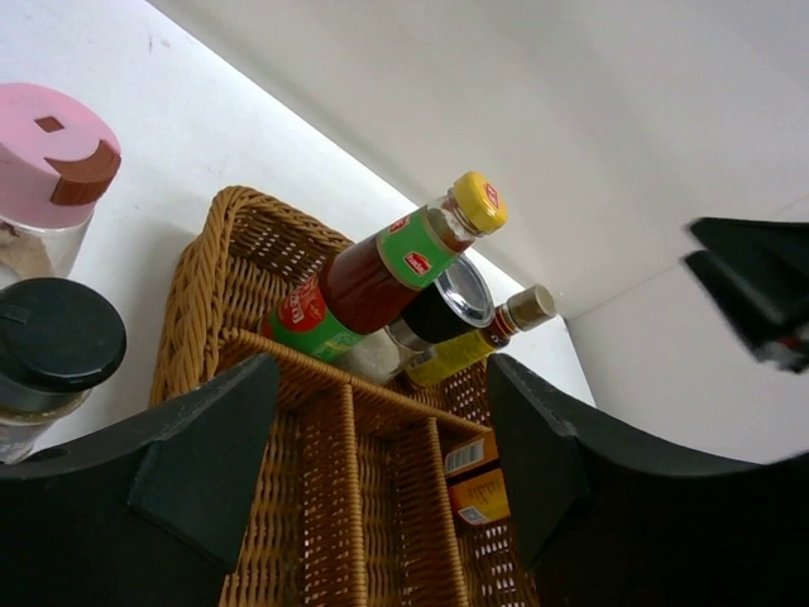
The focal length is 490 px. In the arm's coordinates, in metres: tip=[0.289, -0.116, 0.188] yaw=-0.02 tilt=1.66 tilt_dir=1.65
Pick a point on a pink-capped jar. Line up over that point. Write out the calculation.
Pink-capped jar: pixel (51, 165)
Going straight down, the gripper lands at: (123, 529)
Error right in the image ≈ -0.107 m
Error up in the image ≈ 0.069 m
Image right, in the arm's axes = (cos(yaw), sin(yaw)) = (cos(-0.02), sin(-0.02)) = (1.000, -0.020)
Image up, in the arm's axes = (-sin(yaw), cos(yaw)) = (0.020, 1.000)
Move = error right × image right + error up × image up = -0.107 × (1.000, -0.020) + 0.069 × (0.020, 1.000) = (-0.106, 0.071) m
Goal = tip + move = (0.289, -0.116) + (-0.106, 0.071) = (0.183, -0.045) m
Length of the move = √((-0.106)² + 0.071²) = 0.128 m
Lined up to begin with (within 0.02 m)? 0.128 ≥ 0.02, so no
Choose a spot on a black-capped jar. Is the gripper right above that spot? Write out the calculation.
Black-capped jar: pixel (51, 348)
Going straight down, the gripper lands at: (123, 529)
Error right in the image ≈ -0.073 m
Error up in the image ≈ 0.004 m
Image right, in the arm's axes = (cos(yaw), sin(yaw)) = (cos(-0.02), sin(-0.02)) = (1.000, -0.020)
Image up, in the arm's axes = (-sin(yaw), cos(yaw)) = (0.020, 1.000)
Move = error right × image right + error up × image up = -0.073 × (1.000, -0.020) + 0.004 × (0.020, 1.000) = (-0.073, 0.005) m
Goal = tip + move = (0.289, -0.116) + (-0.073, 0.005) = (0.216, -0.111) m
Length of the move = √((-0.073)² + 0.005²) = 0.073 m
Lined up (within 0.02 m)? 0.073 ≥ 0.02, so no
